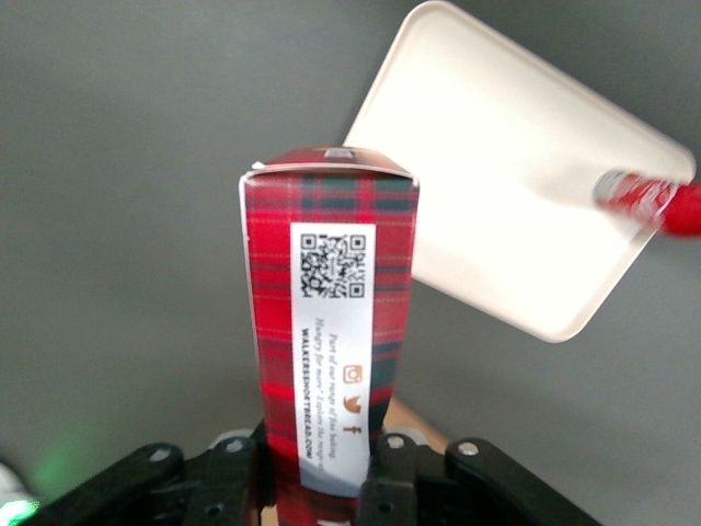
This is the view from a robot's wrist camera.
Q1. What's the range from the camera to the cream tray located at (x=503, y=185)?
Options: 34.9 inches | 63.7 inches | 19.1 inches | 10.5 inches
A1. 19.1 inches

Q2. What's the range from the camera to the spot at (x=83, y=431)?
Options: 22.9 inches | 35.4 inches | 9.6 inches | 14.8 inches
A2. 22.9 inches

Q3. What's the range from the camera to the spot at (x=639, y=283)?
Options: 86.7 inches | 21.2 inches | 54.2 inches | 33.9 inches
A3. 21.2 inches

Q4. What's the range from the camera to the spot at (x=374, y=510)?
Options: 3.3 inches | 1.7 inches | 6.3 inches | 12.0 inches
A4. 3.3 inches

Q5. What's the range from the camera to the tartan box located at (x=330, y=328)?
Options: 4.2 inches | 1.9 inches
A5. 4.2 inches

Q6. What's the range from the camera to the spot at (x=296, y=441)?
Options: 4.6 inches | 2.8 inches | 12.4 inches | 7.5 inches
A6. 4.6 inches

